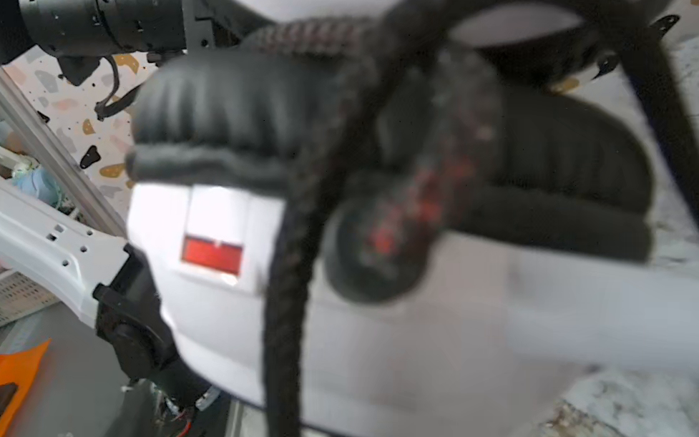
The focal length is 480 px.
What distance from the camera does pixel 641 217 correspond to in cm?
8.8

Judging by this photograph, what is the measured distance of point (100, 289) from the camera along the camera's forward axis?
1.273ft

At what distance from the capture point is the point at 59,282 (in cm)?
38.6

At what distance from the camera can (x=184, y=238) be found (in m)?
0.077

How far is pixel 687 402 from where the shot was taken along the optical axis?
337 millimetres

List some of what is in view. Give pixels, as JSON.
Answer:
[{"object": "rope-like black cable", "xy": [285, 345]}]

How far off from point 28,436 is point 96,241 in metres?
0.316

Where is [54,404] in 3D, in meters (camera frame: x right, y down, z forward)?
(-0.372, 0.220, 0.586)

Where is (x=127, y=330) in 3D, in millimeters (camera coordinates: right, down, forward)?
(-186, 89, 394)

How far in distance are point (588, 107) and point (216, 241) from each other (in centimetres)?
6.2

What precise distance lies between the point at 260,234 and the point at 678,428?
333mm

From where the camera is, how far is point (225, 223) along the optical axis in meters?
0.074

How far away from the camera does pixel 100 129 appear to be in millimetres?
678

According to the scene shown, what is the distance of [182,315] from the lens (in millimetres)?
84

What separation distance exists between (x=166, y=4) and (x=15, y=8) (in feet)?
0.295
